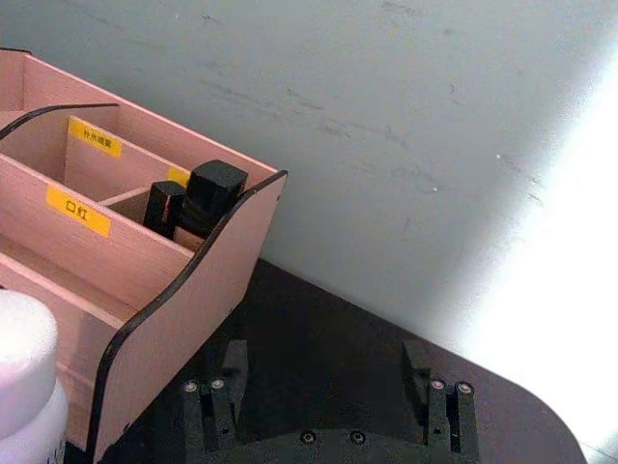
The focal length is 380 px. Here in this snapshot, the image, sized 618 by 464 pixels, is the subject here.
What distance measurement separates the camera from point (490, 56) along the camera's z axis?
327mm

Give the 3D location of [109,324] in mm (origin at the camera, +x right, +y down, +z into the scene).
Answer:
(-94, 44, 182)

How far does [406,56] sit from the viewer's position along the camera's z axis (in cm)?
34.5

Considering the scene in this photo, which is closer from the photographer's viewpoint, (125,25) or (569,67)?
(569,67)

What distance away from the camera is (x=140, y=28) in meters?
0.41

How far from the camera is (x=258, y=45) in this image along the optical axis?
1.242 ft

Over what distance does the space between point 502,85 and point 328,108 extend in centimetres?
15.8

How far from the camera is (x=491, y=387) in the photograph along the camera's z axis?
1.248 feet

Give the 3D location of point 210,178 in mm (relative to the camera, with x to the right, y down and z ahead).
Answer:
(-58, -33, 230)

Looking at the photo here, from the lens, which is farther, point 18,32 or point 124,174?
point 18,32

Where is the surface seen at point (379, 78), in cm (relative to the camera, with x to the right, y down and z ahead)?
(6.9, -14.5, 35.8)

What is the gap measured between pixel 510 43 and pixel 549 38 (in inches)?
1.15

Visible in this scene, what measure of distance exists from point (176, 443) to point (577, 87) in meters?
0.41

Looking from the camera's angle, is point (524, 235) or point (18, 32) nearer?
point (524, 235)

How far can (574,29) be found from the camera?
30.5 centimetres

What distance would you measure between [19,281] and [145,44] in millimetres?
319

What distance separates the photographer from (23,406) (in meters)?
0.10

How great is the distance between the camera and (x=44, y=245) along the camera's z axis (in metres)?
0.26

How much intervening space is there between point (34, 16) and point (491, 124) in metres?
0.52

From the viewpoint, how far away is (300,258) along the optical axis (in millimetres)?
449

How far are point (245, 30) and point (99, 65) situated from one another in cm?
18.8

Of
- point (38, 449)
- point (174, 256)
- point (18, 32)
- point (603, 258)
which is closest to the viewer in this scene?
point (38, 449)

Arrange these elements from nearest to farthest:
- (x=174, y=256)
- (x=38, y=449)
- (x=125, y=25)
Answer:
(x=38, y=449)
(x=174, y=256)
(x=125, y=25)
